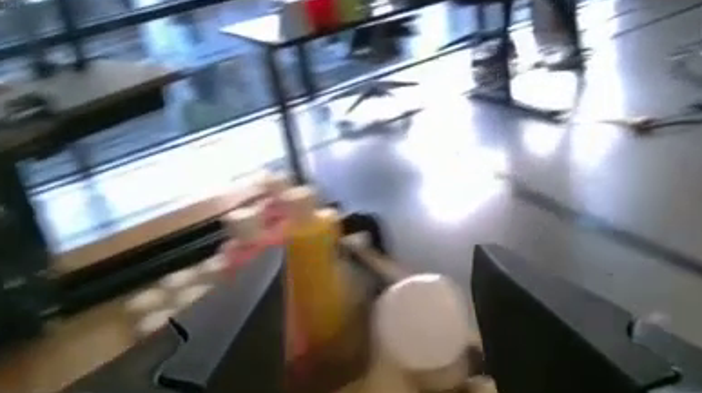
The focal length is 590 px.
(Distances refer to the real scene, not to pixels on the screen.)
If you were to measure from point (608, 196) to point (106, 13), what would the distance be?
9.218 feet

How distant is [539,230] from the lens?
219.2 centimetres

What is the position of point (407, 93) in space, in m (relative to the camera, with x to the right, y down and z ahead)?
(0.367, -0.684, 3.855)

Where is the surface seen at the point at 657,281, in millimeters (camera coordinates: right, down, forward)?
(933, 257, 1828)

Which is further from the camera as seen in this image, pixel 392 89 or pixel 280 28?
pixel 392 89

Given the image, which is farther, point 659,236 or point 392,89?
point 392,89

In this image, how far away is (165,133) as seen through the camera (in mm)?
3550

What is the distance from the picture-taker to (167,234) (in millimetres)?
800

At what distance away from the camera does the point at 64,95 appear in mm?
1154

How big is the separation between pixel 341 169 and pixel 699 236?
1.624 metres

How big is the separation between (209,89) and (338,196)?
131.5 centimetres

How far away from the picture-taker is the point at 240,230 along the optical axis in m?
0.463

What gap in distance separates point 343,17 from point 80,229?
1597 millimetres

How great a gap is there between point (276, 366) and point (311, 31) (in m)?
2.319

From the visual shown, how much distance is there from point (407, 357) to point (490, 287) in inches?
10.84

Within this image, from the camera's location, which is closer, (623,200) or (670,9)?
(623,200)

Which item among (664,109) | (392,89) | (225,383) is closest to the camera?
(225,383)

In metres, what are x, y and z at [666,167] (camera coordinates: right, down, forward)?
(1.287, -0.121, 2.424)

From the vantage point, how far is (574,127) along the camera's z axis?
293.9 cm

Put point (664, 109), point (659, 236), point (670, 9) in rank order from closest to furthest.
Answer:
point (659, 236) < point (664, 109) < point (670, 9)

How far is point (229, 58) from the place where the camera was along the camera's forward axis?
358.3 cm

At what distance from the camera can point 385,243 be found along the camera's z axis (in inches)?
27.62

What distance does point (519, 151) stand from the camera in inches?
111.54
